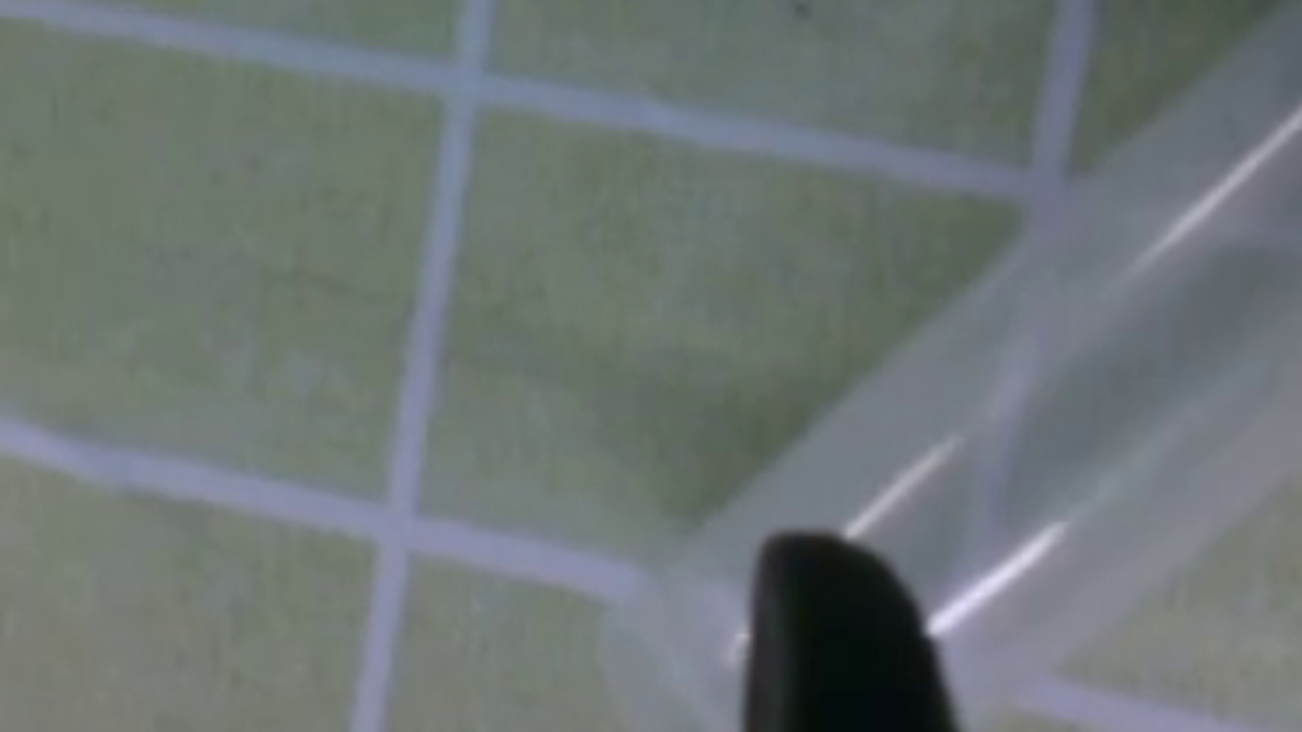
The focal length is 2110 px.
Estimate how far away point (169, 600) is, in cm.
19.8
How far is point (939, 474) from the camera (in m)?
0.17
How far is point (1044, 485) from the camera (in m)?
0.17
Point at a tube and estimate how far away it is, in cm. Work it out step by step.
Position in the image: (1142, 355)
Endpoints: (1023, 236), (1259, 500)
Apparent span = sqrt((1259 - 1023)**2 + (500 - 236)**2) = 354 px
True span ~ 2.6 cm
Depth = focal length * true span / apparent span = 2110 * 2.6 / 354 = 15.5 cm
